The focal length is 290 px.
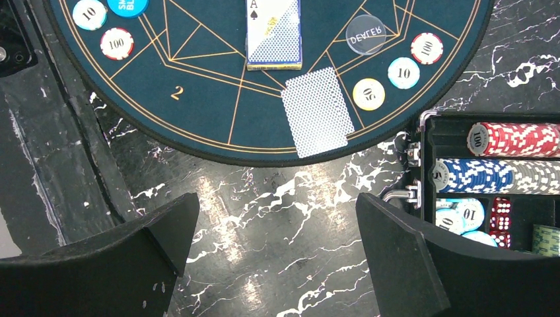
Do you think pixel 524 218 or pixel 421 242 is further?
pixel 524 218

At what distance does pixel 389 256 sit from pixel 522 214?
0.360m

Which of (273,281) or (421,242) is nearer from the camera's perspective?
(421,242)

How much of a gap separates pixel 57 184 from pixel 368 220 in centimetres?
38.9

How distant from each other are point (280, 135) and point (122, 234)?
274 millimetres

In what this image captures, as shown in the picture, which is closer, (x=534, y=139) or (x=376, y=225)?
(x=376, y=225)

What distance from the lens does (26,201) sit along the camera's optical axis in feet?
1.142

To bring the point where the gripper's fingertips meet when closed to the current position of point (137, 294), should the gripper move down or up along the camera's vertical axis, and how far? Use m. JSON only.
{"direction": "down", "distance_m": 0.021}

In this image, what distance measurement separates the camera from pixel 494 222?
0.335 meters

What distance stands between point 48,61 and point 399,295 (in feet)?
1.510

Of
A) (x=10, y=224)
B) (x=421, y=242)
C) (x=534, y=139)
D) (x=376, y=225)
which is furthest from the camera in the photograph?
(x=10, y=224)

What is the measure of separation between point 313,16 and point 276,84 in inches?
3.90

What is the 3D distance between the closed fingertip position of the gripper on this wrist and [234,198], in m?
0.214

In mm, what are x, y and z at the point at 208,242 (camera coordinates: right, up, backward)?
(-89, -100, -352)

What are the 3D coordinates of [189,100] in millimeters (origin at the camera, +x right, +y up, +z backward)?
(-112, 76, -353)

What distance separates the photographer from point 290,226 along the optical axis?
0.355 metres

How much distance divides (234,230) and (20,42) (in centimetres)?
35.6

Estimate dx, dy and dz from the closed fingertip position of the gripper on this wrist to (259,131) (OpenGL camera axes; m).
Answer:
(-0.024, 0.056, -0.204)

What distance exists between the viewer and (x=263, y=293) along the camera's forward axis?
0.351 m

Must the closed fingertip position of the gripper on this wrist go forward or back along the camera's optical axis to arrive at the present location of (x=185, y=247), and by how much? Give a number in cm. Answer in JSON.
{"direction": "back", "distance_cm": 2.2}

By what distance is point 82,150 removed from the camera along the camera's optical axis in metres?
0.357

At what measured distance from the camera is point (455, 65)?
0.360 meters

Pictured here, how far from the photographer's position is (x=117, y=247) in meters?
0.079

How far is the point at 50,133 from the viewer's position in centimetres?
35.6

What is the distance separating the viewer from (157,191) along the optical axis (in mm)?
353

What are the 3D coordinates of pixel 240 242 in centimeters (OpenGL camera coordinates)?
(-4.9, -10.0, -35.3)

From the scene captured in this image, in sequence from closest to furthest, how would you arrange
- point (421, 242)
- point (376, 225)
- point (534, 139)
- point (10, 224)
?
point (421, 242) → point (376, 225) → point (534, 139) → point (10, 224)
